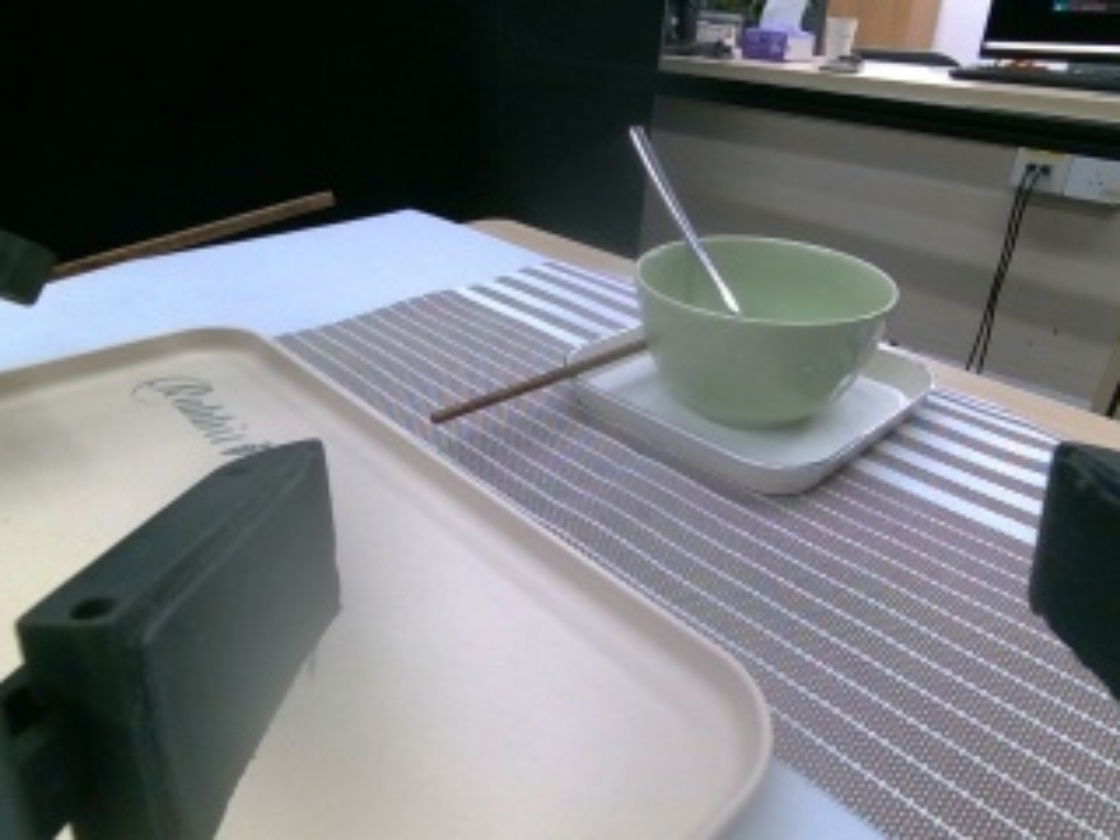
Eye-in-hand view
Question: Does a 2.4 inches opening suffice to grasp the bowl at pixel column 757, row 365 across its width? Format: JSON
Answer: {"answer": false}

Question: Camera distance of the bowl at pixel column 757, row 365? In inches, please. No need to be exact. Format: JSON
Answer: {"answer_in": 13}

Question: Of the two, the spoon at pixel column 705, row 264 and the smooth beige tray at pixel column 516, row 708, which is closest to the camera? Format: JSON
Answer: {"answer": "smooth beige tray"}

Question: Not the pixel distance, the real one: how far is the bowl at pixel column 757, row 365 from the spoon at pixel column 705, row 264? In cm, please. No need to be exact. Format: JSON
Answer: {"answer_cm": 10}

